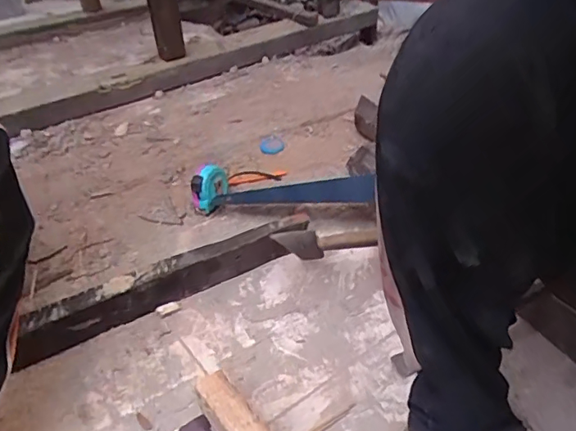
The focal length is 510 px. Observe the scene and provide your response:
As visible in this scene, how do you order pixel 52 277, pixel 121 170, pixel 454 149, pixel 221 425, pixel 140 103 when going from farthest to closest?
pixel 140 103
pixel 121 170
pixel 52 277
pixel 221 425
pixel 454 149

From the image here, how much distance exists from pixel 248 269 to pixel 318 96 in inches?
24.90

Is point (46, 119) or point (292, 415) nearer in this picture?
point (292, 415)

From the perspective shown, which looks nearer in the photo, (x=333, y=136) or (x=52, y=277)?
(x=52, y=277)

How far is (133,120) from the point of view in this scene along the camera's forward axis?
1.284m

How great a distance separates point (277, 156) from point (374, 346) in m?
0.519

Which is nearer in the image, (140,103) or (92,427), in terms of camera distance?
(92,427)

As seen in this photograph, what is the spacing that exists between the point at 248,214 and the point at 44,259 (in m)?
0.348

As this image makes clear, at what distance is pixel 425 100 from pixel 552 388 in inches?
19.51

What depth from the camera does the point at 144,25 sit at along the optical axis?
1.813m

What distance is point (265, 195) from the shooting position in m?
0.892

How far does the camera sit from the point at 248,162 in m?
1.052

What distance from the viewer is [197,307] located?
73.8 cm

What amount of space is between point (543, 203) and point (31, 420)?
0.599m

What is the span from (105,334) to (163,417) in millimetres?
164

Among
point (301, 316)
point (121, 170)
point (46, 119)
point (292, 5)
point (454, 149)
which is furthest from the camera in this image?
point (292, 5)

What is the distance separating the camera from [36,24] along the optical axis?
1.861 m

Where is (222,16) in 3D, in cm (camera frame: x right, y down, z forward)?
(-25.8, -78.5, 200.2)

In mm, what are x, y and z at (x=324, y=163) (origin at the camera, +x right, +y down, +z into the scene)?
(75, -108, 1058)

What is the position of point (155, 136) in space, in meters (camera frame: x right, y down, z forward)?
(-0.302, -0.179, 1.154)

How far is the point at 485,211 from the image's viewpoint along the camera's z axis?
0.314m

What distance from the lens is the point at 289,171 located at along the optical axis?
103.5cm

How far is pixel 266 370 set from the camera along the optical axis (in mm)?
647
